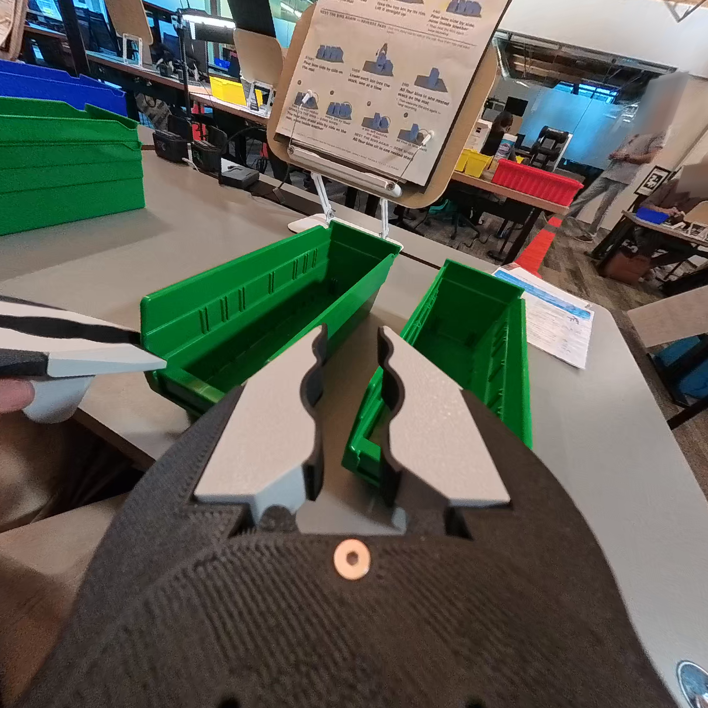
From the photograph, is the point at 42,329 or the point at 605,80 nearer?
the point at 42,329

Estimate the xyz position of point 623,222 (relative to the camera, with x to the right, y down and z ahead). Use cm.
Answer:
(337.9, -164.2, 372.1)

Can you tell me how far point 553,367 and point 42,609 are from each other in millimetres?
591

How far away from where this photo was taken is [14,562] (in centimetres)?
22.5

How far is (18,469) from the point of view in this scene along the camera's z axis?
11.63 inches

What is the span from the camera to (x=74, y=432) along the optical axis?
34.7cm

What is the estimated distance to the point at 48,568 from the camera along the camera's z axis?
0.23 meters

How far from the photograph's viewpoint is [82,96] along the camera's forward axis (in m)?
0.70

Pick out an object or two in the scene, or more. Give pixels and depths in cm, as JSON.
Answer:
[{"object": "grey table", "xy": [597, 478], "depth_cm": 30.5}, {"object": "white stand", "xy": [345, 171], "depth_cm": 48.4}, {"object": "paper sheet", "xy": [555, 325], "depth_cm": 55.3}]

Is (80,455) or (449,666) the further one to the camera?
(80,455)

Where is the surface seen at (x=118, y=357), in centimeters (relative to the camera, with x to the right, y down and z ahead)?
(-15.3, 0.2, 19.3)

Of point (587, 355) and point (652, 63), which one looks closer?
point (587, 355)

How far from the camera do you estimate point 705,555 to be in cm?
26.6

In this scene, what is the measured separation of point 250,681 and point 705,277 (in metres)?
5.20

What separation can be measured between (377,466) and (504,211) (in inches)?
73.74

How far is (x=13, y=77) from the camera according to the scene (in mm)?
603

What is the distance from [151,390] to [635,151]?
19.952 feet

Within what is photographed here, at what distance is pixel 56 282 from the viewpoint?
34.1 centimetres
